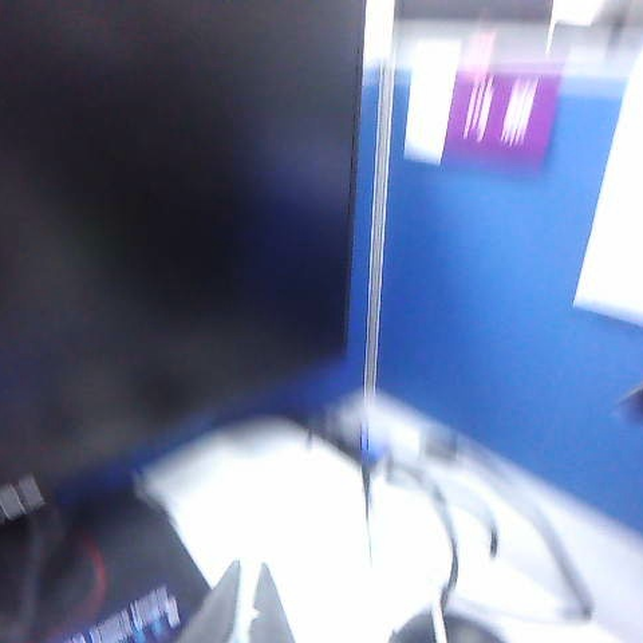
Side offset from my fingertips to the monitor seen at x=111, y=241?
left: 11.8cm

How far forward of the tool tip is the monitor seen at x=111, y=241, along the tool axis?
approx. 29.5cm

